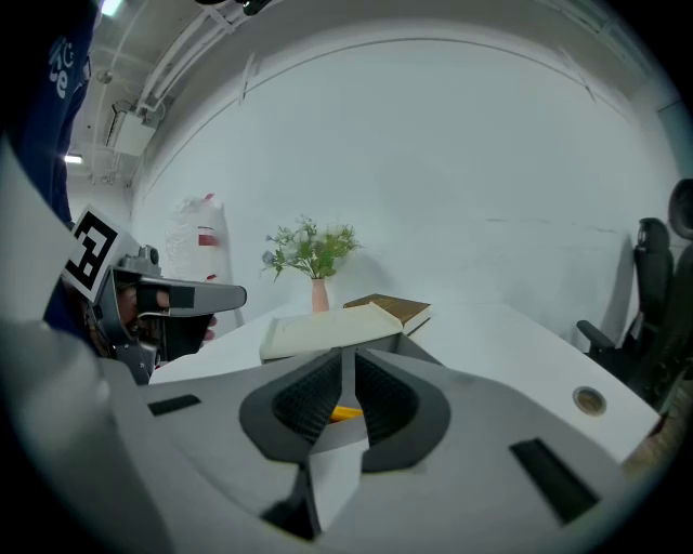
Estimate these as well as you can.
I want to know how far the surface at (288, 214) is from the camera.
684 mm
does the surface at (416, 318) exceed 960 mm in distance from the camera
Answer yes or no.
no
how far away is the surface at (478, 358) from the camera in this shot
256 mm
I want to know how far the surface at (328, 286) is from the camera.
672 mm
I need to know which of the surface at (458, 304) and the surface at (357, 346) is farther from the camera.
the surface at (458, 304)
